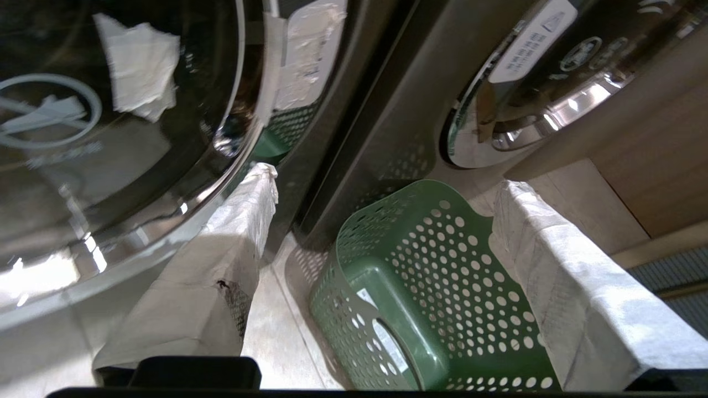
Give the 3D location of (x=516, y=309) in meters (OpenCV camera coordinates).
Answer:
(0.256, 0.165, 0.571)

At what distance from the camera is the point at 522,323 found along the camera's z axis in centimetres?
57.1

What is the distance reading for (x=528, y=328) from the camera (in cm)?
56.8

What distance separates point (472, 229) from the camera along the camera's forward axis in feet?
1.916

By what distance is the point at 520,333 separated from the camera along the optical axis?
0.583 metres

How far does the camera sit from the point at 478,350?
676mm

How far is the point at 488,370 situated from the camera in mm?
636

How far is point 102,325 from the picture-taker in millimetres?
463

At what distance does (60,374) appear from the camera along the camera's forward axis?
1.627 ft

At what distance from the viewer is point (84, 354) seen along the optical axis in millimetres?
506
